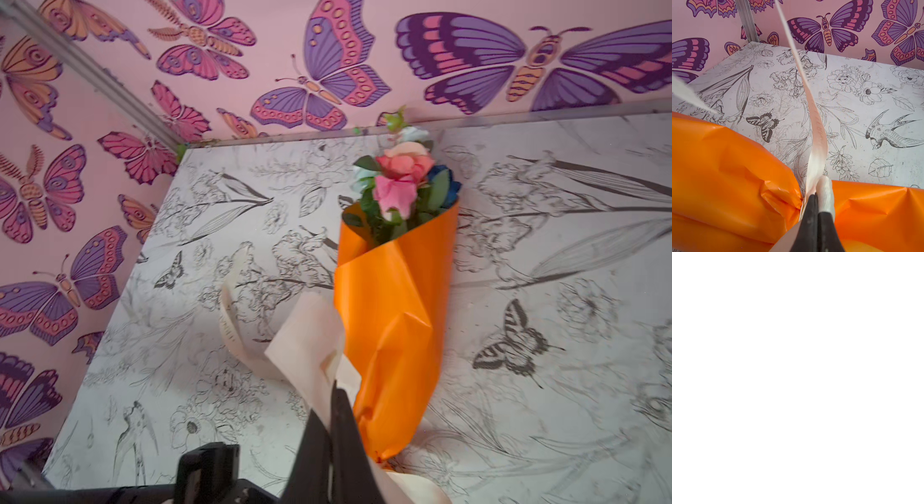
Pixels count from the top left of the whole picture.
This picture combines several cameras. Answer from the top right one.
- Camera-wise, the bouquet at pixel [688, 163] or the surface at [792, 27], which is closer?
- the bouquet at pixel [688, 163]
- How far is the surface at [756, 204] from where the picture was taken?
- approximately 16.6 cm
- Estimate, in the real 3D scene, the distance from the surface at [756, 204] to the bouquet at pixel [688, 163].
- approximately 8.9 cm
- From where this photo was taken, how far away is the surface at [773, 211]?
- approximately 16.3 cm
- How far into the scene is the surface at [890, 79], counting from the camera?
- approximately 39.3 cm
